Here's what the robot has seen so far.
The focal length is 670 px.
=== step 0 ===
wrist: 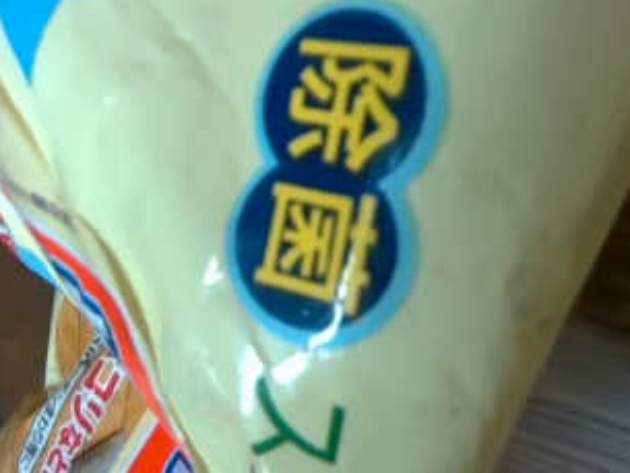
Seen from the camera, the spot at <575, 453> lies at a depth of 0.19 meters.
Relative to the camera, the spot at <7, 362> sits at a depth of 0.51 meters.
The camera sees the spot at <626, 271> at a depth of 0.17 meters.
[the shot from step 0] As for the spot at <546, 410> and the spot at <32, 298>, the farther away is the spot at <32, 298>.
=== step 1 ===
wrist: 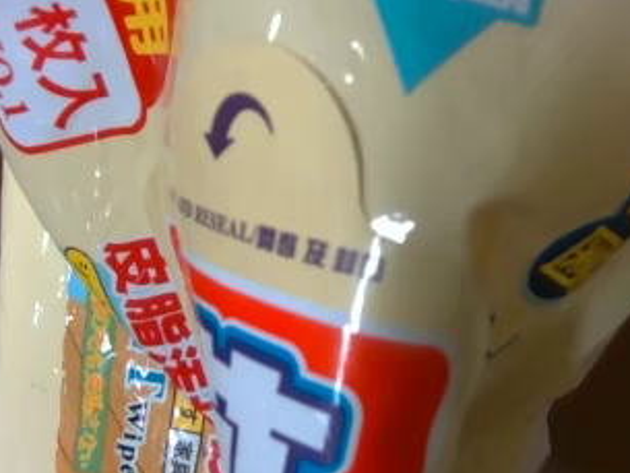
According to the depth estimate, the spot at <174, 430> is 0.12 meters from the camera.
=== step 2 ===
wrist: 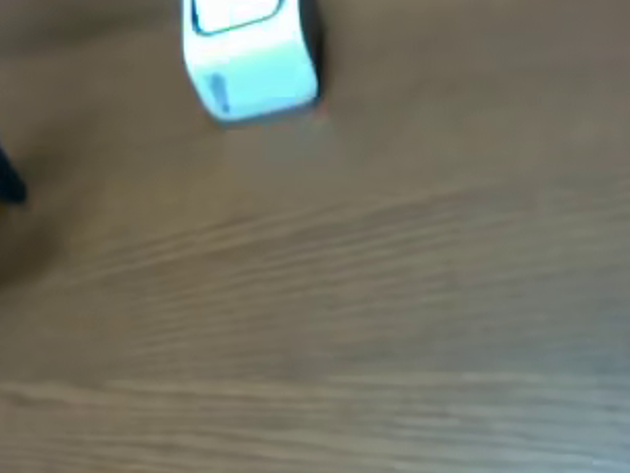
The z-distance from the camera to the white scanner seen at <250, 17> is 0.47 meters.
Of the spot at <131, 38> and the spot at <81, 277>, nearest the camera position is the spot at <81, 277>.
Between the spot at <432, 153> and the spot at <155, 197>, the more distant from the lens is the spot at <155, 197>.
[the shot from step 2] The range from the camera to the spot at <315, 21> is 0.51 meters.
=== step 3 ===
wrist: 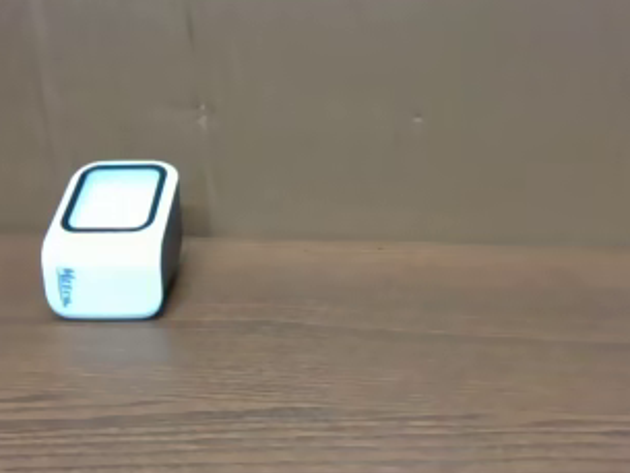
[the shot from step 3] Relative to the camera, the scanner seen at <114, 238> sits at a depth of 0.50 meters.
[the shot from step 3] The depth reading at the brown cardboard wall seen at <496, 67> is 0.56 meters.
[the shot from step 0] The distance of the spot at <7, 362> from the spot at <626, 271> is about 0.48 meters.
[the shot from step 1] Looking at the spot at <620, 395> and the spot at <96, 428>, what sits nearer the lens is the spot at <96, 428>.
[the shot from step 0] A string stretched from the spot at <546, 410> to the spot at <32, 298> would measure 0.36 meters.
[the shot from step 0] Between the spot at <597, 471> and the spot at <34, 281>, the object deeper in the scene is the spot at <34, 281>.
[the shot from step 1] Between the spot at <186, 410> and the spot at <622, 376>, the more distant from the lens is the spot at <622, 376>.
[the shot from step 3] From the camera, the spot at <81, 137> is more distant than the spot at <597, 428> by 0.25 meters.
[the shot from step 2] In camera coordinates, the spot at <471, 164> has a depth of 0.41 meters.
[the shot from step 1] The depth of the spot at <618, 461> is 0.24 meters.
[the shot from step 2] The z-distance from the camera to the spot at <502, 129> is 0.42 meters.
